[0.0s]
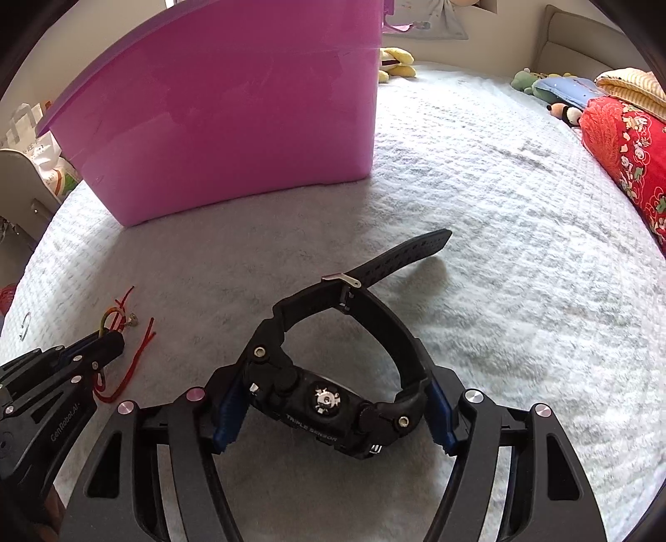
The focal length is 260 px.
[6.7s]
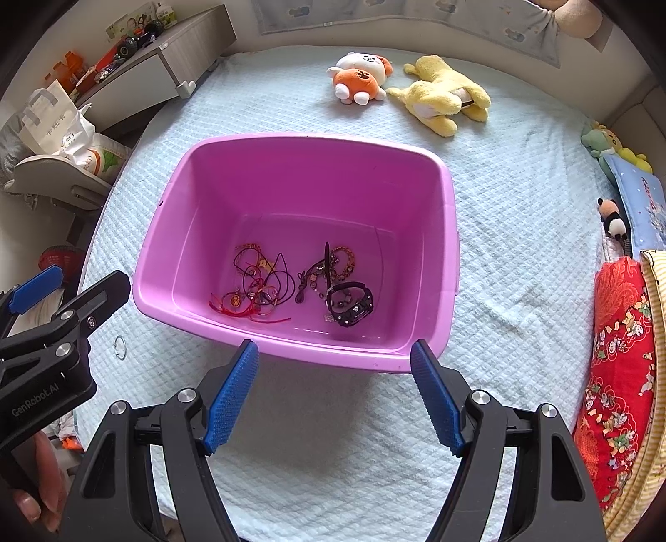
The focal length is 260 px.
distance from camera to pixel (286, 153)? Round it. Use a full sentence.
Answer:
The estimated depth of pixel (286, 153) from the camera is 0.30 m.
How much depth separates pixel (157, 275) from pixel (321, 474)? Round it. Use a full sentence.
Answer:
The distance from the camera to pixel (321, 474) exceeds that to pixel (157, 275) by 0.07 m.
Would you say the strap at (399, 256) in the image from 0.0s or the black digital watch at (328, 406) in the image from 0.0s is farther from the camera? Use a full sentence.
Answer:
Looking at the strap at (399, 256) in the image from 0.0s and the black digital watch at (328, 406) in the image from 0.0s, the one further back is the strap.
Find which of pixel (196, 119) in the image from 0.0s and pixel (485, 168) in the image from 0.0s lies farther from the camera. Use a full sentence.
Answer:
Between pixel (196, 119) in the image from 0.0s and pixel (485, 168) in the image from 0.0s, the object deeper in the scene is pixel (485, 168) in the image from 0.0s.
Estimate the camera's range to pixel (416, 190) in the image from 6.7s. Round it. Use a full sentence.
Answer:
The range from the camera to pixel (416, 190) in the image from 6.7s is 0.31 m.
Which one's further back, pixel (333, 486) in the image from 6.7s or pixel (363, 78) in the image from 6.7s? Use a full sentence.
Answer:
Between pixel (333, 486) in the image from 6.7s and pixel (363, 78) in the image from 6.7s, the more distant from the lens is pixel (363, 78) in the image from 6.7s.
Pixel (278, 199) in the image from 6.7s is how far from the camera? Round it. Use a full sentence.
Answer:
The distance from the camera to pixel (278, 199) in the image from 6.7s is 0.41 m.
